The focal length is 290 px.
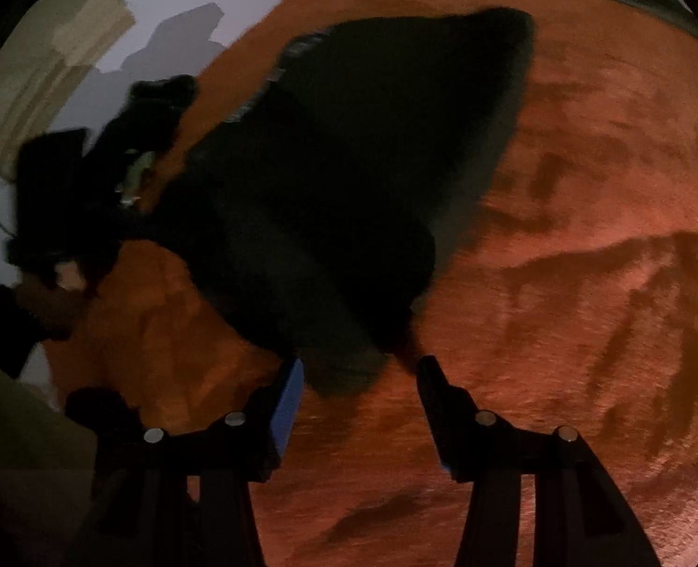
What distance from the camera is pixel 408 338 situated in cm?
15.4

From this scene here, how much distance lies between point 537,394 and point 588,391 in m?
0.033

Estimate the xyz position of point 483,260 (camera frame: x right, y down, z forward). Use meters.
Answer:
(0.075, -0.013, 0.149)

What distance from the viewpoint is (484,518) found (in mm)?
45

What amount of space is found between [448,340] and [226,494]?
12.8cm

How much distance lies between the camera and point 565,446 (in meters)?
0.060

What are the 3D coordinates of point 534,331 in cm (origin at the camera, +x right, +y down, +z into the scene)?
(9.9, 2.6, 13.0)

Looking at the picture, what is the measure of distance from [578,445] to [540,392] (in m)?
0.067

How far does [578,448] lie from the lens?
5.9 cm

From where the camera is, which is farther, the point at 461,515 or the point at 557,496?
the point at 461,515

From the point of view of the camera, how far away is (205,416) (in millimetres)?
207

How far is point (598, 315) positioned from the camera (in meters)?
0.116

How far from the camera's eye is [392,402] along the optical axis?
14.9 cm

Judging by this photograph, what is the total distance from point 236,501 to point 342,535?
0.139 m

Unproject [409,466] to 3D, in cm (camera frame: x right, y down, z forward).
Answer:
(3.3, 10.2, 13.5)

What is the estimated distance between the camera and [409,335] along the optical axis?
0.154 m

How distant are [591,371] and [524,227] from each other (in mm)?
92

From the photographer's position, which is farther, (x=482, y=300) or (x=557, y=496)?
(x=482, y=300)

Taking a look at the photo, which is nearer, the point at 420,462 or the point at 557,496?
the point at 557,496

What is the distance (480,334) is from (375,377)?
0.206 ft

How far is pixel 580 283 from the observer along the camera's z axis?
0.124 m
